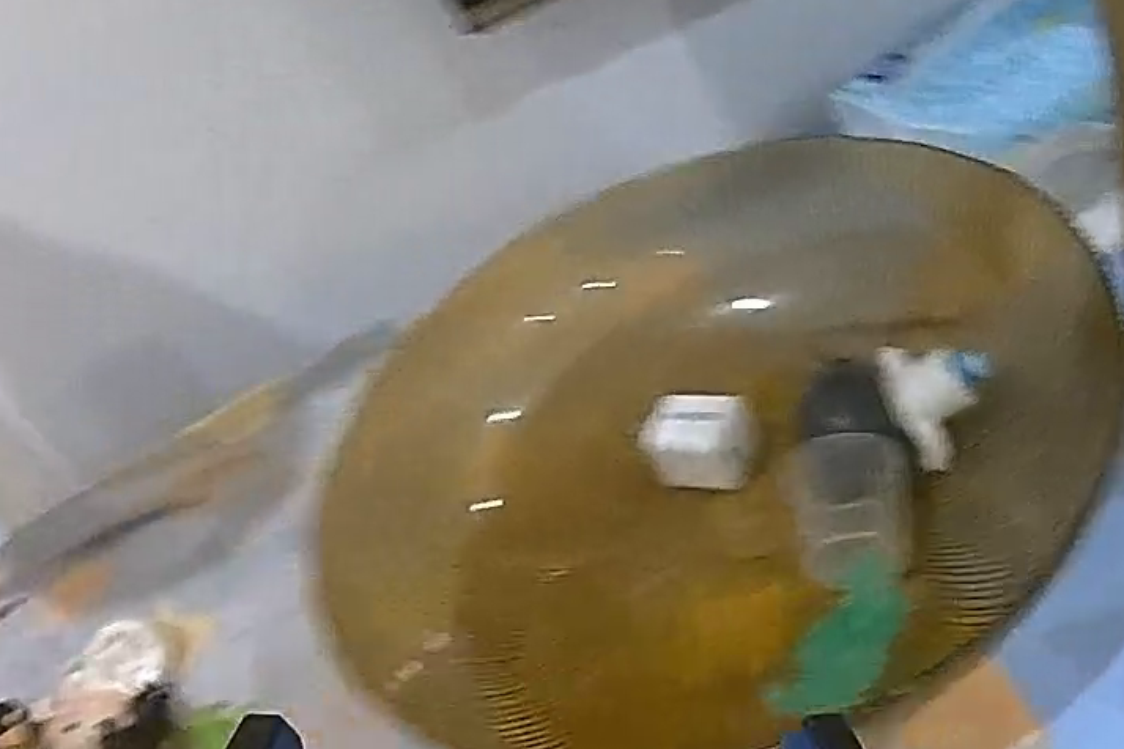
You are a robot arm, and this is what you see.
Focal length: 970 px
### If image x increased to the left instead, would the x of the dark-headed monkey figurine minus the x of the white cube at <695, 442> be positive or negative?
positive

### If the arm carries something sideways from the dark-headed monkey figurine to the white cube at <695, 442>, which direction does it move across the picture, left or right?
right

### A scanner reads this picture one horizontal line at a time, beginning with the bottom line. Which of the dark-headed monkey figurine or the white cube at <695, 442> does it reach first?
the dark-headed monkey figurine

